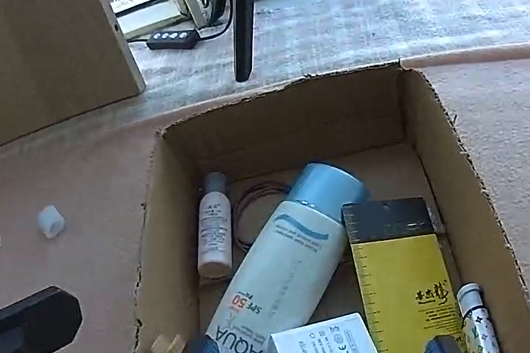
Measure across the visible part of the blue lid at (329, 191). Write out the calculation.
Real span ≈ 3.5 cm
Edges: (297, 177), (353, 202)
Apparent span = √((353 - 297)² + (202 - 177)²) = 61 px
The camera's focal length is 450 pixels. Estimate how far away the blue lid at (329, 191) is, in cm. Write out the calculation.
Distance = focal length × real span / apparent span = 450 × 3.5 / 61 = 25.8 cm
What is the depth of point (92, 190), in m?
0.356
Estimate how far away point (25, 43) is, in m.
0.364
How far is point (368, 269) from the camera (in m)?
0.234
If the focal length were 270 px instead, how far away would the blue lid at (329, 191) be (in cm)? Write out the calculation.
Distance = focal length × real span / apparent span = 270 × 3.5 / 61 = 15.5 cm
